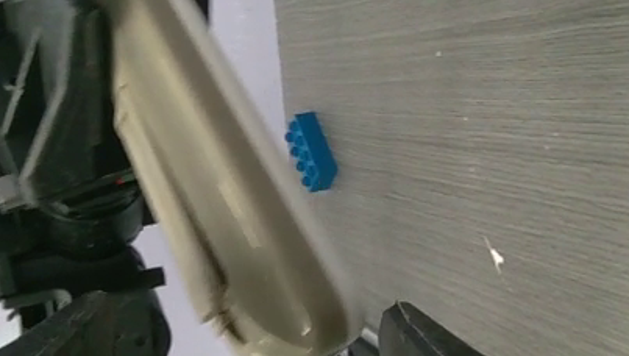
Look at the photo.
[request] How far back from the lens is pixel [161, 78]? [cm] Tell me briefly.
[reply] 15.3 centimeters.
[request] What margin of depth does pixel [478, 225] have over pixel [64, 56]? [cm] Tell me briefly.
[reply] Just about 25.0 centimeters.
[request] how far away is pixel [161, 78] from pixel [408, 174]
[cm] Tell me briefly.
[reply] My estimate is 34.2 centimeters.
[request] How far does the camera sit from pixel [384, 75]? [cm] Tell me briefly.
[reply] The camera is 48.8 centimeters from pixel [384, 75].
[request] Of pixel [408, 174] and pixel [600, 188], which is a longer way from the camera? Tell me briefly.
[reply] My answer is pixel [408, 174].
